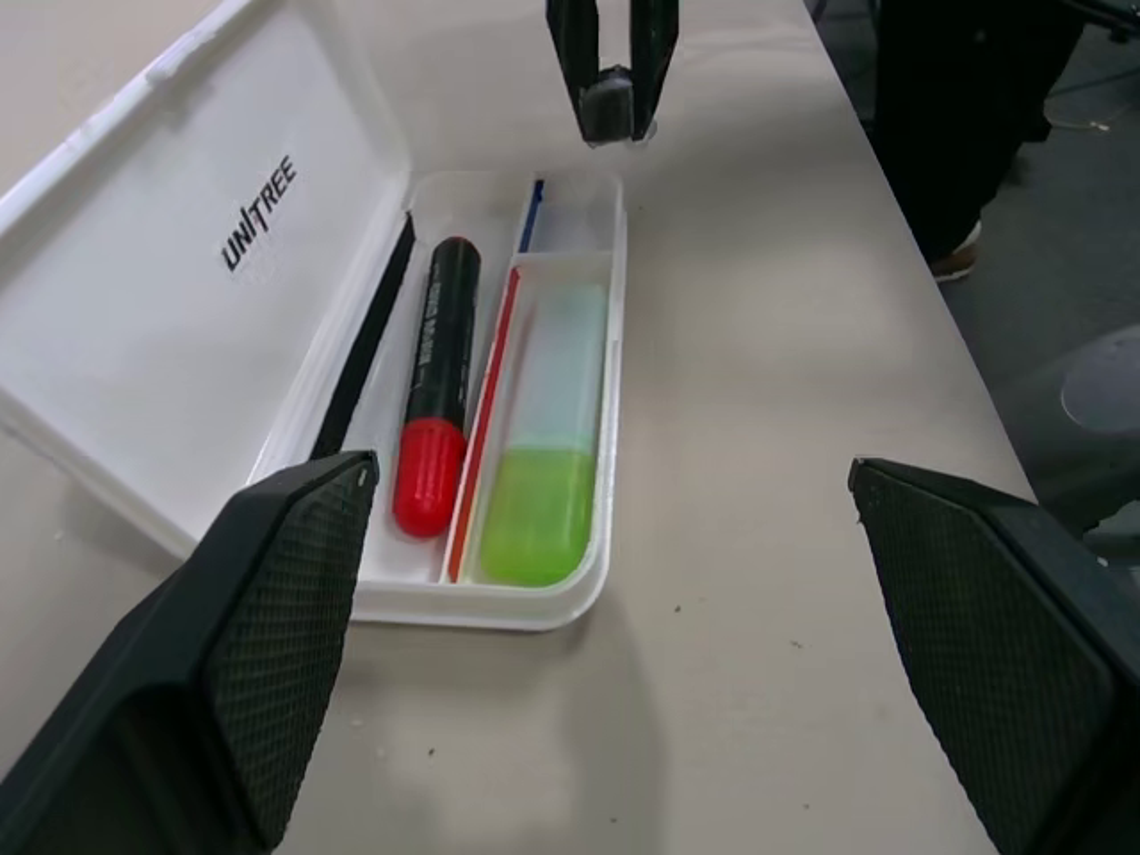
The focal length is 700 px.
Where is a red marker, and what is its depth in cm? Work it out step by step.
Pixel: (431, 385)
Edge pixels: (410, 384), (467, 391)
Size in the image = sqrt((467 - 410)^2 + (391 - 384)^2) = 57 px
Actual size ≈ 1.7 cm
Distance from the camera = focal length * actual size / size in the image = 700 * 1.7 / 57 = 20.9 cm
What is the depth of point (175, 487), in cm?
15.3
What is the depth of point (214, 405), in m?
0.169
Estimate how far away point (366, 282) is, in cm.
23.8
